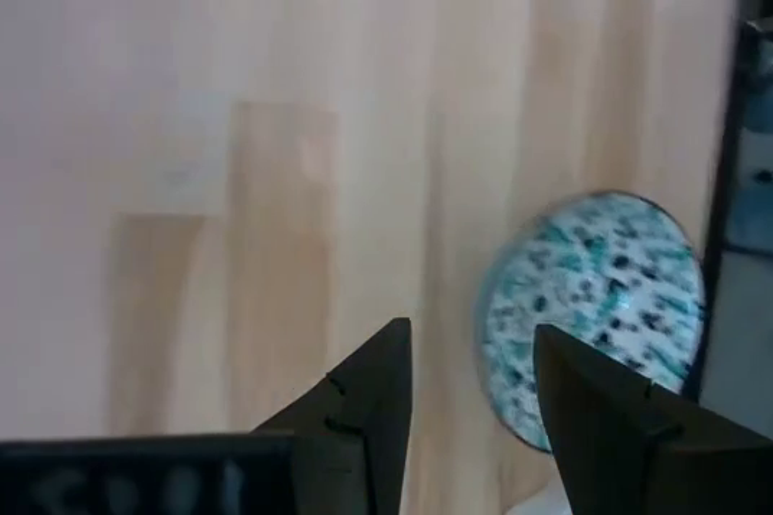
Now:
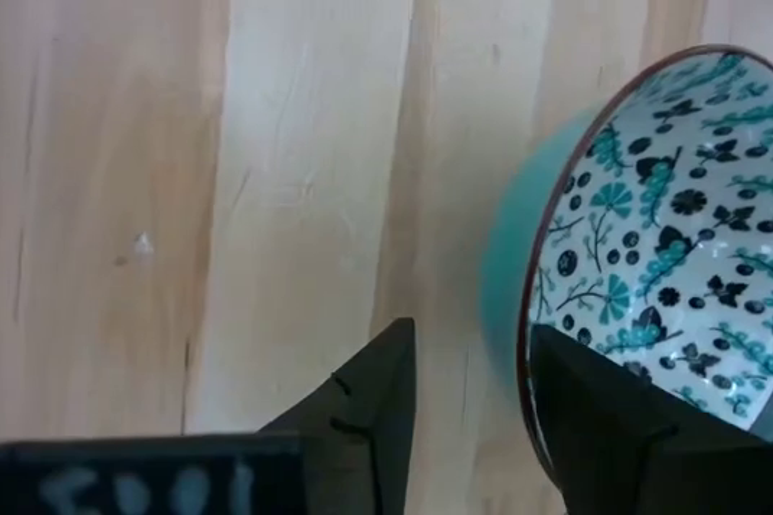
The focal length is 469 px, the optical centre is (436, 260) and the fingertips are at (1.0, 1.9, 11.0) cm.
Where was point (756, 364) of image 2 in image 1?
[668, 369]
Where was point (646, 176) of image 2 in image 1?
[589, 246]
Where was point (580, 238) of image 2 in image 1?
[548, 288]
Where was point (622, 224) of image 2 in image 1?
[577, 277]
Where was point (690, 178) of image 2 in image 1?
[618, 248]
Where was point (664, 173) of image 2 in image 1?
[600, 244]
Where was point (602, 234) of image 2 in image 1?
[563, 284]
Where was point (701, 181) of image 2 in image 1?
[625, 249]
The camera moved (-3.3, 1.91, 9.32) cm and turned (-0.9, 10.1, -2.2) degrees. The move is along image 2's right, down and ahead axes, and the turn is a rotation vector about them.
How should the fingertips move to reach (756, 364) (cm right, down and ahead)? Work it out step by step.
In image 1: (668, 369)
Lens distortion: small
Corrected for the turn = (668, 369) rotated by (0.9, -10.1, 2.2) degrees = (568, 361)
Disparity in x = 568 - 756 = -188 px
Pixels from centre = 568 - 436 = 132 px
Depth = (focal length * move right - pixels from centre * move ahead) / disparity = (469 * (-3.3) - 132 * 9.32) / (-188) = (-1547.7 - 1230.24) / (-188) = -2777.94 / (-188) = 14.8 cm
Right of the camera = (x - centre x) * depth / focal length = (756 - 436) * 14.8 / 469 = 10.1 cm
Down from the camera = (y - centre y) * depth / focal length = (364 - 260) * 14.8 / 469 = 3.3 cm
From the fingertips = (right, down, depth) - fingertips = (10.1, 3.3, 14.8) - (1.0, 1.9, 11.0) = (9.1, 1.4, 3.8) cm
Between the fingers? no
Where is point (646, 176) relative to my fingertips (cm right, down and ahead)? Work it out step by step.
In image 1: (589, 246)
Lens distortion: small
Corrected for the turn = (589, 246) rotated by (0.9, -10.1, 2.2) degrees = (502, 243)
Disparity in x = 502 - 646 = -144 px
Pixels from centre = 502 - 436 = 66 px
Depth = (focal length * move right - pixels from centre * move ahead) / disparity = (469 * (-3.3) - 66 * 9.32) / (-144) = (-1547.7 - 615.12) / (-144) = -2162.82 / (-144) = 15.0 cm
Right of the camera = (x - centre x) * depth / focal length = (646 - 436) * 15.0 / 469 = 6.7 cm
Down from the camera = (y - centre y) * depth / focal length = (176 - 260) * 15.0 / 469 = -2.7 cm
From the fingertips = (right, down, depth) - fingertips = (6.7, -2.7, 15.0) - (1.0, 1.9, 11.0) = (5.7, -4.6, 4.0) cm
Between the fingers? no
